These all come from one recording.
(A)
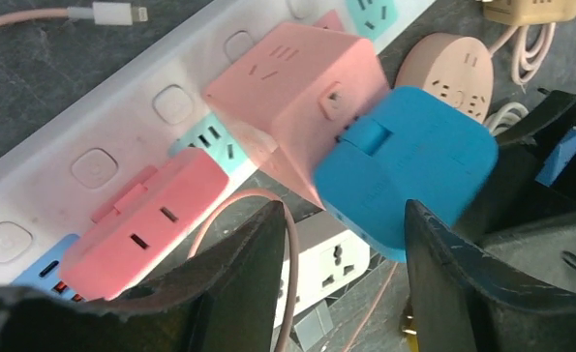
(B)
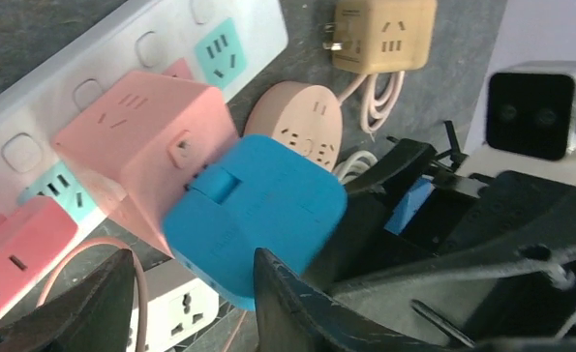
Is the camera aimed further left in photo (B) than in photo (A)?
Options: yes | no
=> no
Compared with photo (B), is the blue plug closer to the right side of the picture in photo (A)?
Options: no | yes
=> yes
